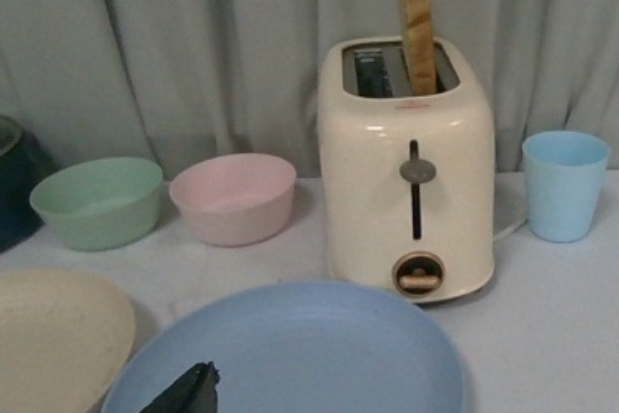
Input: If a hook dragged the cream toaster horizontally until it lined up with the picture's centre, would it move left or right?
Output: left
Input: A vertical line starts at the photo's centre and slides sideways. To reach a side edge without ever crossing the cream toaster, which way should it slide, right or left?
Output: left
